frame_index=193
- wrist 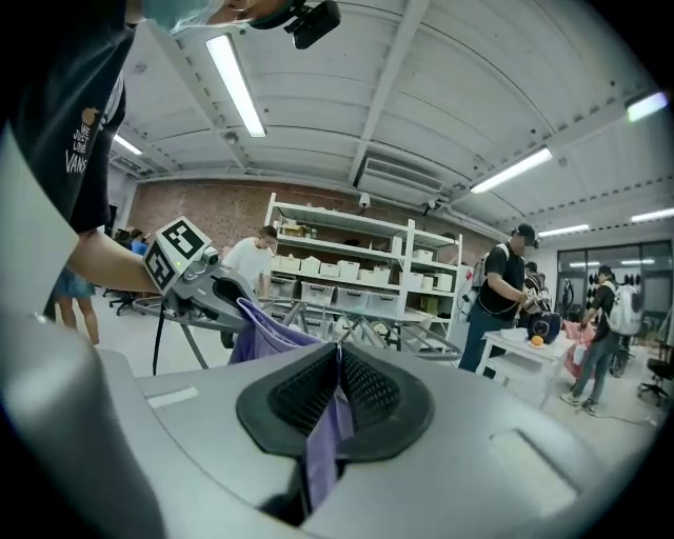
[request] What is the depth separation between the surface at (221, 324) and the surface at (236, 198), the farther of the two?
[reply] 2.31 m
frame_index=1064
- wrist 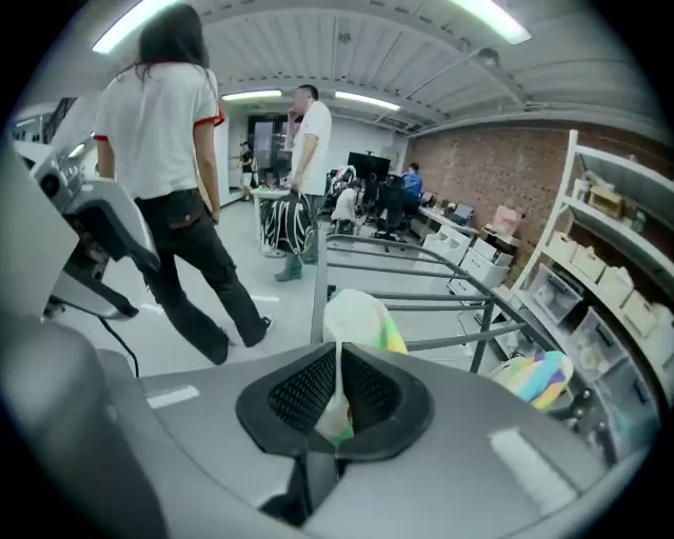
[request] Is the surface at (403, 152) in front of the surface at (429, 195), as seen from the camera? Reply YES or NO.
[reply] NO
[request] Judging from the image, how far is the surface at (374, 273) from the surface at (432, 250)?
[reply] 0.78 m
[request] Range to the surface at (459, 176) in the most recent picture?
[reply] 2.20 m
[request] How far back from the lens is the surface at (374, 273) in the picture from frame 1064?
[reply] 1.91 m
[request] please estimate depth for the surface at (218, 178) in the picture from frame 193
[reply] 2.45 m
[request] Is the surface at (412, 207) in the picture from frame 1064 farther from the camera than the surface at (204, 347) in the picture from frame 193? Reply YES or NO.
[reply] YES
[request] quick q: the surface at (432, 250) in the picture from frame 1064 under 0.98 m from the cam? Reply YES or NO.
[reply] NO
